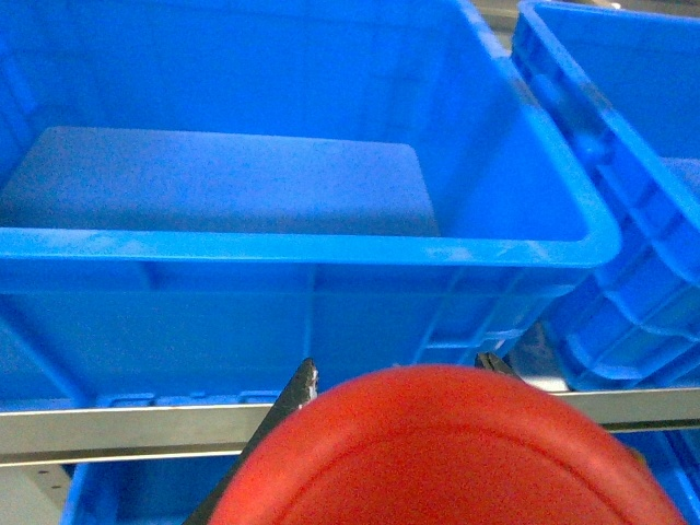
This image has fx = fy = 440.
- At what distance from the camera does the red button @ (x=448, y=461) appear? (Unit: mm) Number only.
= 61
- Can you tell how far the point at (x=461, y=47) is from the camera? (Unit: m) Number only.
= 0.373
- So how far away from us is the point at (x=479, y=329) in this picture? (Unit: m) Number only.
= 0.238
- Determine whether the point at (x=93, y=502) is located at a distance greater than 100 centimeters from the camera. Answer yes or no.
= No.
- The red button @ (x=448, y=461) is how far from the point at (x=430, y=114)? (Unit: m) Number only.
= 0.434
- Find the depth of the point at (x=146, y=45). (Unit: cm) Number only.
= 40.0
